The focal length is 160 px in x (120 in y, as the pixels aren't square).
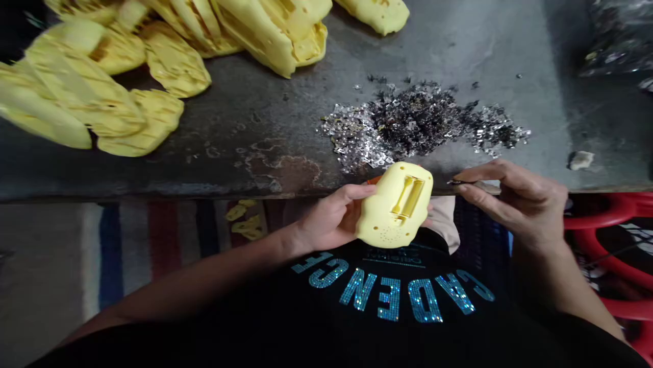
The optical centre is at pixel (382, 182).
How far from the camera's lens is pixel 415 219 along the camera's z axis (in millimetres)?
171

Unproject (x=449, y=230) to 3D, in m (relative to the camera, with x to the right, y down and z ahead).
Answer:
(0.155, 0.148, 0.382)

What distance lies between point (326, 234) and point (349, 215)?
0.116 feet

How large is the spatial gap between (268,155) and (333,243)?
0.180 meters

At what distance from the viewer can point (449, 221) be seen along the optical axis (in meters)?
0.379

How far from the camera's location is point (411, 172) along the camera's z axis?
17.1 cm

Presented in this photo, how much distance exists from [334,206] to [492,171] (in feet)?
0.496

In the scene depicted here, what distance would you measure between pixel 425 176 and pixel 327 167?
137 millimetres

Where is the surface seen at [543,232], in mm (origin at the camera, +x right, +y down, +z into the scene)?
(149, 62, 153)

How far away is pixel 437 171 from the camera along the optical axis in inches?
9.62

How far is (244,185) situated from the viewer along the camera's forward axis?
224 mm

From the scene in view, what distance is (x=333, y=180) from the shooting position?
0.757 ft

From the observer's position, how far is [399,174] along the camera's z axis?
0.167 metres

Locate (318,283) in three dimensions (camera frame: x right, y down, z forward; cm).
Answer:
(-5.4, 11.1, 13.8)

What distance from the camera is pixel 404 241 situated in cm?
16.9

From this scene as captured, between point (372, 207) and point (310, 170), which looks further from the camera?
point (310, 170)

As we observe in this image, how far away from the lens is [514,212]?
155mm

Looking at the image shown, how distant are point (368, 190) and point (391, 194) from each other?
0.024 meters

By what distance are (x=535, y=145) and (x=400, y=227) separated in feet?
0.918
